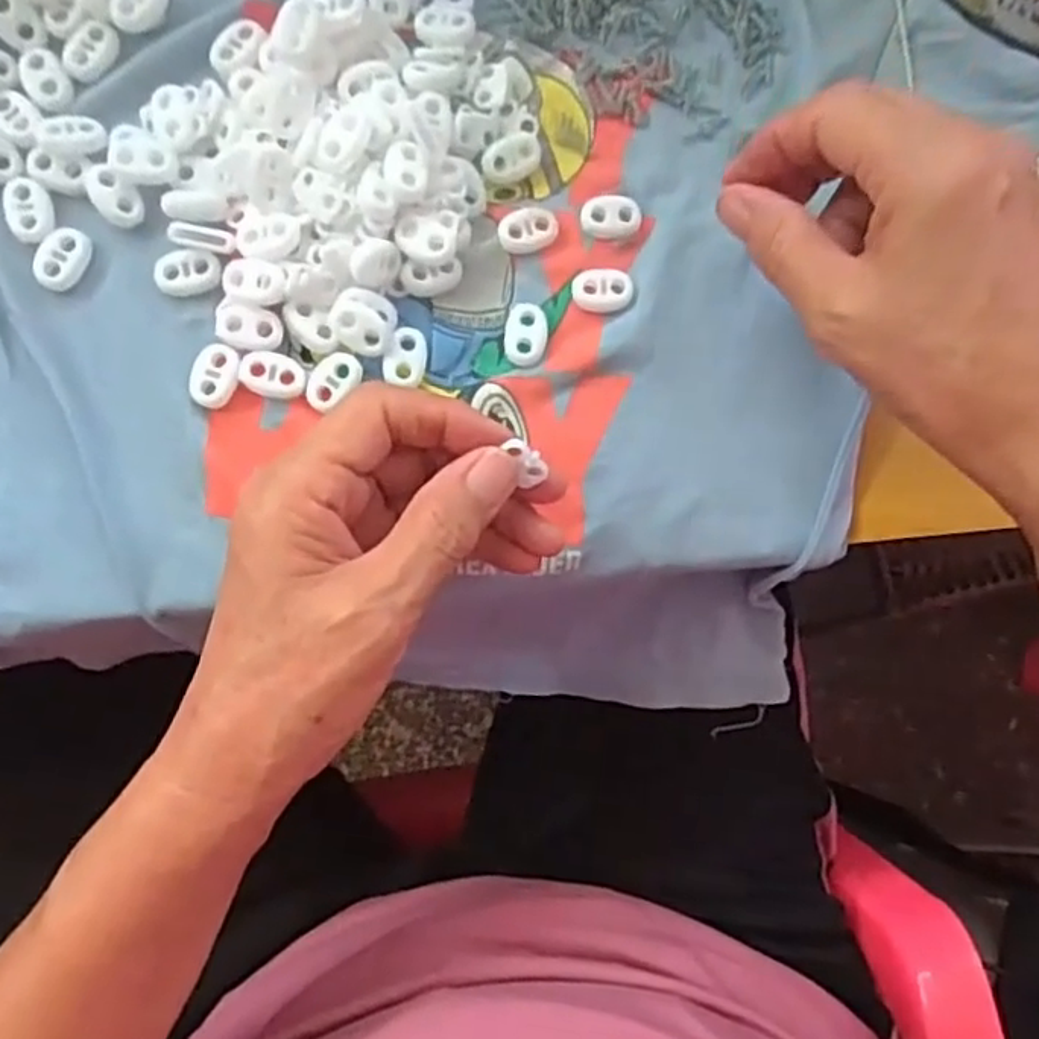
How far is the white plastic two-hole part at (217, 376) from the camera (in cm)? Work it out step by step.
Opposite edges: (213, 342), (213, 410)
Real size ≈ 2.3 cm
Size in pixels = 410 - 342 = 68 px
Focal length ≈ 890 px
Depth = focal length × real size / size in pixels = 890 × 2.3 / 68 = 30.1 cm
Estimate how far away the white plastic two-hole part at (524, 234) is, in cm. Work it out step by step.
Opposite edges: (497, 230), (558, 230)
Real size ≈ 2.3 cm
Size in pixels = 558 - 497 = 61 px
Depth = focal length × real size / size in pixels = 890 × 2.3 / 61 = 33.6 cm
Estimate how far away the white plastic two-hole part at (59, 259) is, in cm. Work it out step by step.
Opposite edges: (77, 230), (46, 289)
Real size ≈ 2.3 cm
Size in pixels = √((77 - 46)² + (289 - 230)²) = 67 px
Depth = focal length × real size / size in pixels = 890 × 2.3 / 67 = 30.6 cm
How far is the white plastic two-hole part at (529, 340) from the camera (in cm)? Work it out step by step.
Opposite edges: (525, 303), (525, 369)
Real size ≈ 2.4 cm
Size in pixels = 369 - 303 = 66 px
Depth = focal length × real size / size in pixels = 890 × 2.4 / 66 = 32.4 cm
